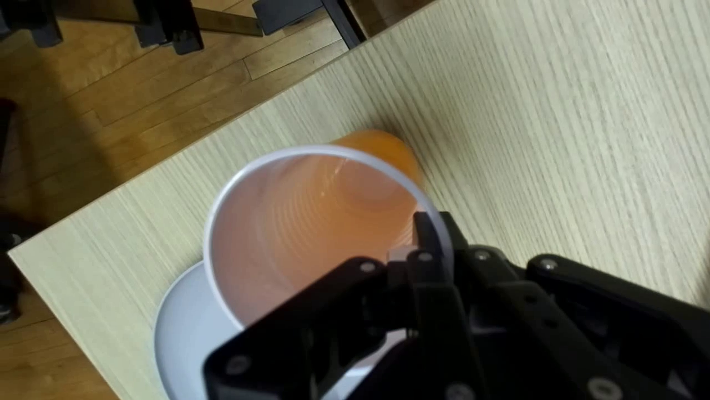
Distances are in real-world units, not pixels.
Query: Please estimate how far the point at (551, 325) lies from the point at (559, 212).
Result: 182 millimeters
Query: How much farther away does the point at (19, 324) sit than the point at (248, 117)?
Result: 1358 millimeters
Query: Which is nearer to us in this shot, the point at (559, 212) or the point at (551, 325)?
Result: the point at (551, 325)
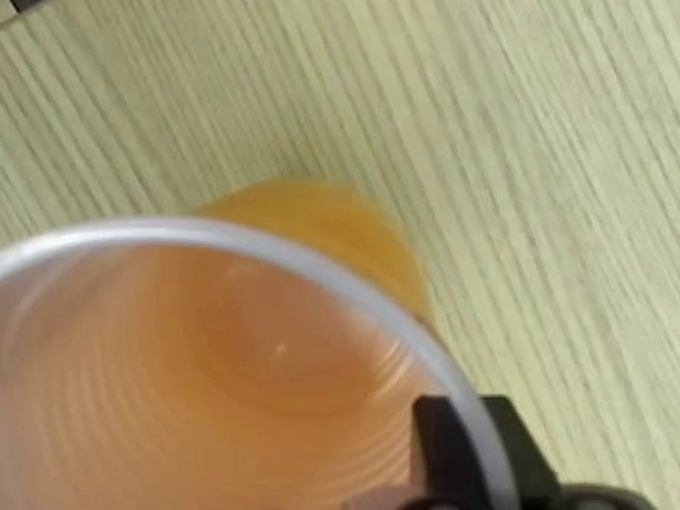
Query: Please estimate how far the point at (291, 28) lies from the point at (272, 136).
Result: 28 millimeters
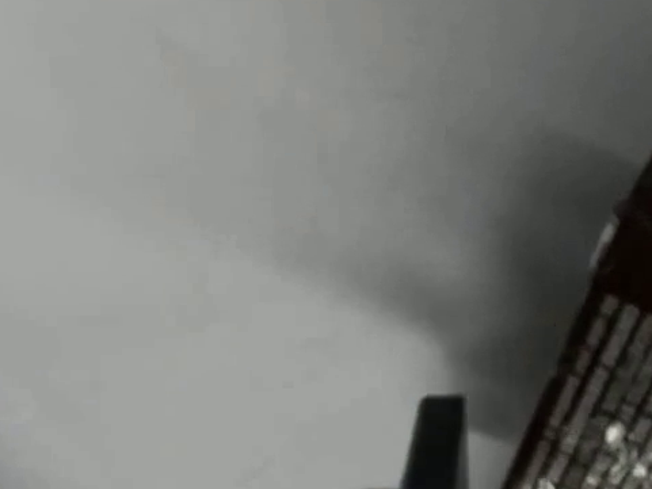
Query: Please estimate how far the point at (92, 169) lies from the point at (152, 38).
Result: 26 millimeters
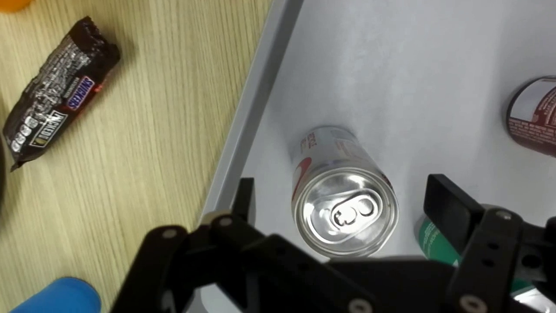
Query: Please estimate how far the point at (402, 147) lies from the point at (321, 290).
Result: 211 millimeters
